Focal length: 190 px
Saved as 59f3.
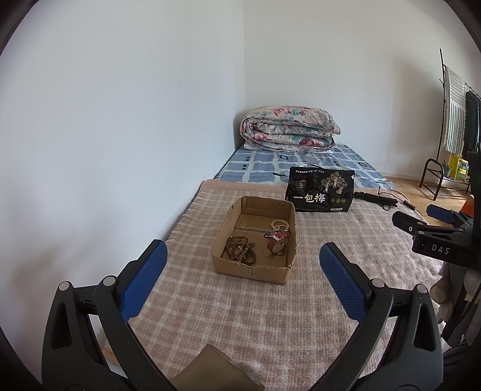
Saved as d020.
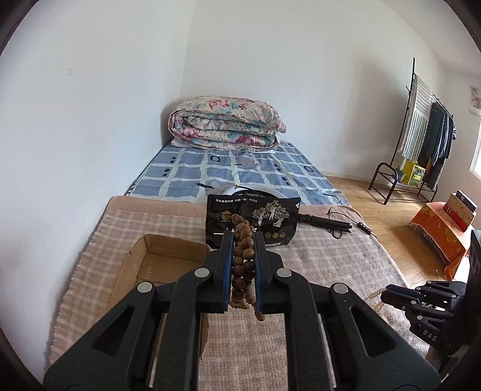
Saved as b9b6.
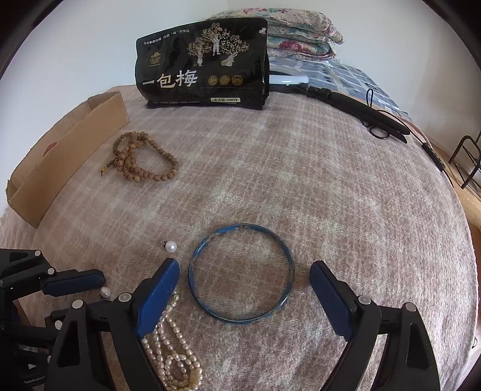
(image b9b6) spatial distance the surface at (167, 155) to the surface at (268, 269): 155 millimeters.
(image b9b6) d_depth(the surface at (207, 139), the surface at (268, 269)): 87 millimeters.
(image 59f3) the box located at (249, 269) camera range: 338 millimeters.
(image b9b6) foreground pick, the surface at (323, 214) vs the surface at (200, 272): The surface at (200, 272).
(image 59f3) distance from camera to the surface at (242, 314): 297 millimeters.
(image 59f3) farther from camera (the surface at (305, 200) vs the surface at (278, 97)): The surface at (278, 97).
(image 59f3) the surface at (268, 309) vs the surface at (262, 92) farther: The surface at (262, 92).
